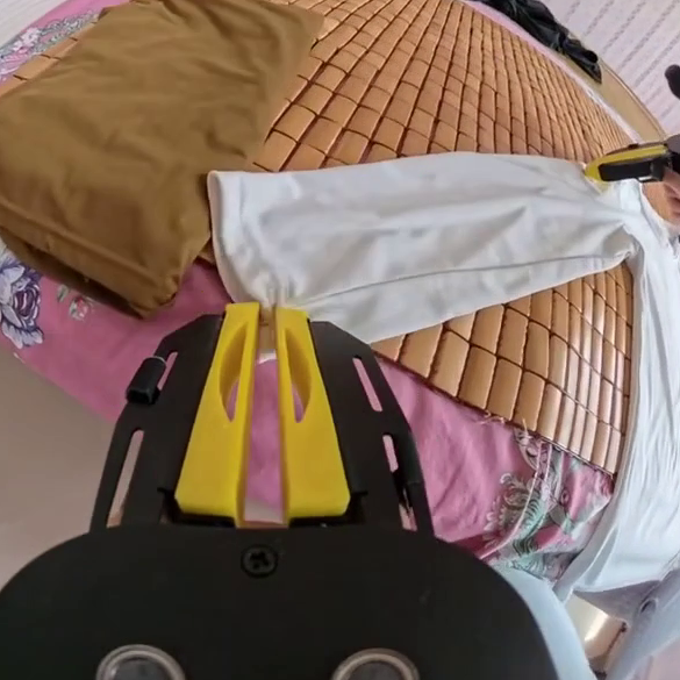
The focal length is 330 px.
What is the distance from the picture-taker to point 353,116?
0.311 metres

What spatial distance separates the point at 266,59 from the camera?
9.72 inches

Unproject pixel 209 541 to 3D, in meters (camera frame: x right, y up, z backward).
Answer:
(-0.021, -0.037, -0.049)

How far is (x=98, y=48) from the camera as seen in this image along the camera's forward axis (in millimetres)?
196

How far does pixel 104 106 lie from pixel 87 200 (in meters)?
0.115

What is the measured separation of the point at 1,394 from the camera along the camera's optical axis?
0.618 meters

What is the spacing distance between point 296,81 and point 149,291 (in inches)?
11.73

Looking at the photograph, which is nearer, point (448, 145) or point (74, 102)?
point (74, 102)

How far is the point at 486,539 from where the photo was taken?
26.6cm

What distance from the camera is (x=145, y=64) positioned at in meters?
0.215

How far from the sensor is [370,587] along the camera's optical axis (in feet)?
0.159

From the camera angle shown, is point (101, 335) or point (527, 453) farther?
point (527, 453)

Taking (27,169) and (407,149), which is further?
(407,149)

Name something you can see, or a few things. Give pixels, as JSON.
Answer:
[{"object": "white long sleeve", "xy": [421, 241]}]

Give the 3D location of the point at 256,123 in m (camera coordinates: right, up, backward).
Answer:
(-0.065, 0.184, -0.234)

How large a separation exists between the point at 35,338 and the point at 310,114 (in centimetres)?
34.4

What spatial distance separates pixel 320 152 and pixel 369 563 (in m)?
0.318

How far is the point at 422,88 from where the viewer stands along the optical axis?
0.370m
